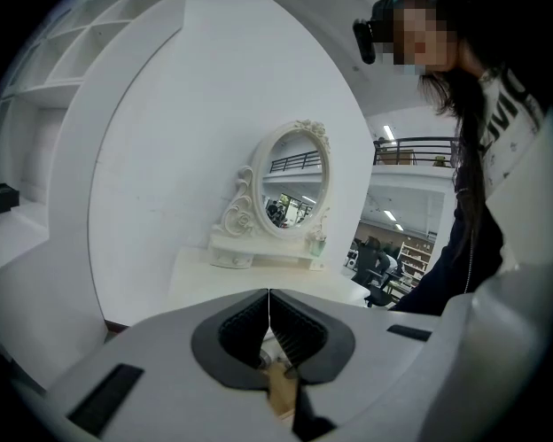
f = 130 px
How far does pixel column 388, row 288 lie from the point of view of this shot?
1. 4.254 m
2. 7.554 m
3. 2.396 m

3.

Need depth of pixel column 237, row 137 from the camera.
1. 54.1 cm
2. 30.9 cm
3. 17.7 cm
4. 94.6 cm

1.

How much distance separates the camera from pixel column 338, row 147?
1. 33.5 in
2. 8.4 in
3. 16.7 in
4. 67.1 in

1.

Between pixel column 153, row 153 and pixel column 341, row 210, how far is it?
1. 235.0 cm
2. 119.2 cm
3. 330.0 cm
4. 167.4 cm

2.

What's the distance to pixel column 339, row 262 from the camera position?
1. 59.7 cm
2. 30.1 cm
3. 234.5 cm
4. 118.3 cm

4.

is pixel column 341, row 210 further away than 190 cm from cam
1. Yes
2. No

2.

